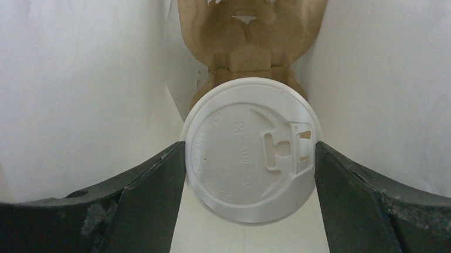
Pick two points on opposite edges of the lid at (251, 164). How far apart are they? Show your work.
True size ≈ 8.4 cm
Opposite edges: (251, 78), (251, 222)
Size in the image = 222 - 78 = 144 px
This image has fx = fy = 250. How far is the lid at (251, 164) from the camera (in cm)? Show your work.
Depth = focal length × true size / size in the image = 250 × 8.4 / 144 = 14.6 cm
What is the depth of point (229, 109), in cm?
14.0
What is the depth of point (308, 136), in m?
0.141
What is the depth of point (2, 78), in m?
0.255
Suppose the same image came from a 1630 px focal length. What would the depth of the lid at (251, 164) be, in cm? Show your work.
Depth = focal length × true size / size in the image = 1630 × 8.4 / 144 = 95.1 cm
